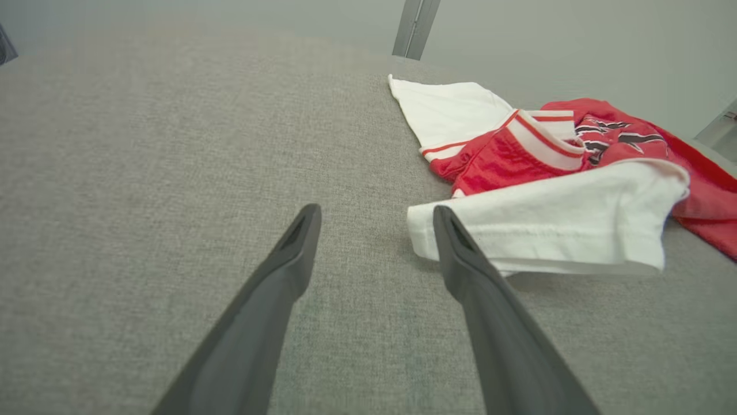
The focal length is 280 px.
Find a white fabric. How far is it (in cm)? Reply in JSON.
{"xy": [574, 223], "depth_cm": 14.3}
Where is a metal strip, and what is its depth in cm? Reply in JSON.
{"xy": [418, 48], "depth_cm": 68.3}
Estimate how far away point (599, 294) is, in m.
0.175
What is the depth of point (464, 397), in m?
0.128
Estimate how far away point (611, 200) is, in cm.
14.0
